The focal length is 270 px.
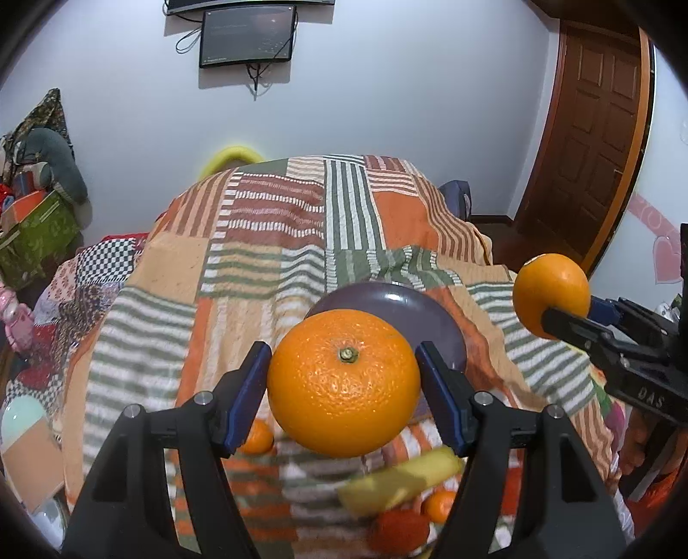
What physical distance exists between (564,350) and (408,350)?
1.195 ft

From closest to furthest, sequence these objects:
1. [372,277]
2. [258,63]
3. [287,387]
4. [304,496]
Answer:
[287,387] → [304,496] → [372,277] → [258,63]

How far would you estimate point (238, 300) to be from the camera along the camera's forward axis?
0.341m

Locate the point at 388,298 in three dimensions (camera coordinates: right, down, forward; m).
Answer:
(0.057, 0.027, 0.343)

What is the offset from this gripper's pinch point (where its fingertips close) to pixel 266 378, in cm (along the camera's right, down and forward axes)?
(-3.2, 0.7, -3.1)

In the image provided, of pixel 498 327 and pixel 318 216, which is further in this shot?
pixel 318 216

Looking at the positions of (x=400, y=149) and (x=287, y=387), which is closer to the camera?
(x=287, y=387)

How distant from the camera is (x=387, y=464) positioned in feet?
0.624

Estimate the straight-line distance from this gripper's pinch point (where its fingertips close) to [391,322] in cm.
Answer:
19.9

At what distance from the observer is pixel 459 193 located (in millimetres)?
1362

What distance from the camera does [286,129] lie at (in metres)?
1.086

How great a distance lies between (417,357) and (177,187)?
1.370 meters

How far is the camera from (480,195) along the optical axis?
1.751 metres

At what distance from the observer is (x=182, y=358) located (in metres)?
0.254

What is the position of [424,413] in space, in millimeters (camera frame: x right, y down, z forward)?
(78, 133, 225)

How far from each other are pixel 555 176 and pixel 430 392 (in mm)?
2214

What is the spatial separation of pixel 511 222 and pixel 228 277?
7.735 ft

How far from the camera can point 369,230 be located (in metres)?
0.477

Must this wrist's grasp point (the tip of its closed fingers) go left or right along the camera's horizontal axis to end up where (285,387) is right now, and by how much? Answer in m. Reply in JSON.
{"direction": "left", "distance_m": 0.021}

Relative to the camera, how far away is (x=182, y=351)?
0.261 m

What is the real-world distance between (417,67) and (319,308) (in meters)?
1.389

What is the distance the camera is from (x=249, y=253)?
38.9 cm

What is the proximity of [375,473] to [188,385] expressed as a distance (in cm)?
20.5

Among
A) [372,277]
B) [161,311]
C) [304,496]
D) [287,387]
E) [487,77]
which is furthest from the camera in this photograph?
[487,77]

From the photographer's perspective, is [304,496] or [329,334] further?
[304,496]

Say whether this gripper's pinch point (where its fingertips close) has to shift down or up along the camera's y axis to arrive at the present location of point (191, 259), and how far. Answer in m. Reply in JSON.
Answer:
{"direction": "up", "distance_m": 0.062}

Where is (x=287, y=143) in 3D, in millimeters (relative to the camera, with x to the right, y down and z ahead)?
(-273, -647, 1136)
